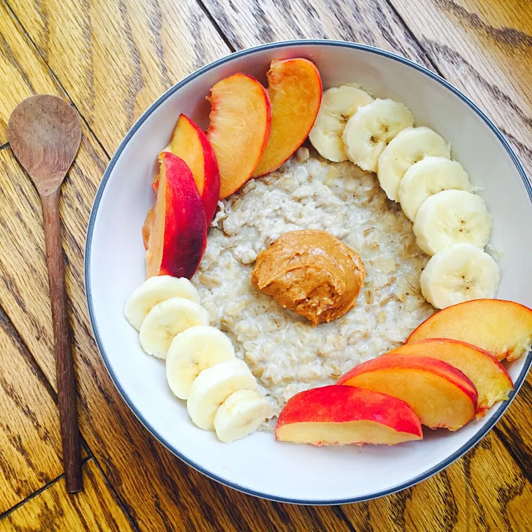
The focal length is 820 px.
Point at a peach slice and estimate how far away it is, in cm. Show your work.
Position in the image: (346, 418)
Edges: (279, 417), (418, 420)
Span in the image = sqrt((418 - 279)**2 + (420 - 417)**2) = 139 px
Physical span ~ 5.3 cm
Depth = focal length * physical span / span in the image = 820 * 5.3 / 139 = 31.3 cm
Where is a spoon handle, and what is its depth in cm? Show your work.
Position in the image: (63, 344)
Edges: (50, 194), (74, 491)
Span in the image = sqrt((74 - 50)**2 + (491 - 194)**2) = 298 px
Physical span ~ 12.5 cm
Depth = focal length * physical span / span in the image = 820 * 12.5 / 298 = 34.4 cm
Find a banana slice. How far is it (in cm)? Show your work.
Position in the image: (459, 276)
Edges: (421, 285), (498, 266)
Span in the image = sqrt((498 - 421)**2 + (285 - 266)**2) = 79 px
Physical span ~ 3.3 cm
Depth = focal length * physical span / span in the image = 820 * 3.3 / 79 = 34.3 cm
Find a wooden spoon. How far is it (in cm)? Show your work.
Position in the image: (49, 169)
Edges: (43, 94), (73, 490)
Span in the image = sqrt((73 - 43)**2 + (490 - 94)**2) = 397 px
Physical span ~ 17.1 cm
Depth = focal length * physical span / span in the image = 820 * 17.1 / 397 = 35.3 cm
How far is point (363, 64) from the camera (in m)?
0.34
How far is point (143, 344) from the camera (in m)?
0.34
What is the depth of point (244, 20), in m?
0.36
